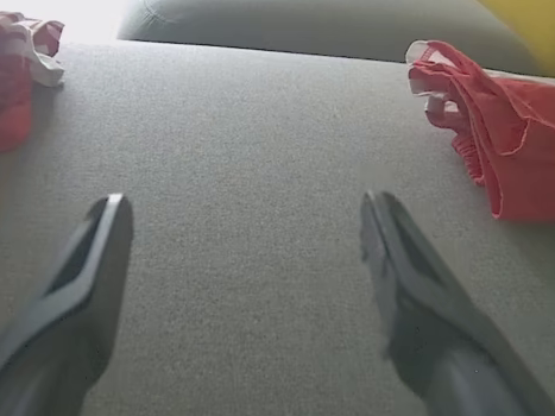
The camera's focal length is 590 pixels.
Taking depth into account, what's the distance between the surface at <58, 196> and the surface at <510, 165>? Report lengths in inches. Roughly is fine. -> Somewhere around 10 in.
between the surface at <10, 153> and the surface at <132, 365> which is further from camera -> It's the surface at <10, 153>.
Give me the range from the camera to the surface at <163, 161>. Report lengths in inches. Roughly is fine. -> About 14 in from the camera.
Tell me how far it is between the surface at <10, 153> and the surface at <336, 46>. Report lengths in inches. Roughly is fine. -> Estimated: 19 in.
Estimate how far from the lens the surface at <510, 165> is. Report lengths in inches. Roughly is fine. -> Depth: 13 in.
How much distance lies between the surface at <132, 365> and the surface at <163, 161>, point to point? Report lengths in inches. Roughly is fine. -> Just about 5 in.
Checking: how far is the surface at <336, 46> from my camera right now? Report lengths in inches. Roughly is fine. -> 28 in or so.
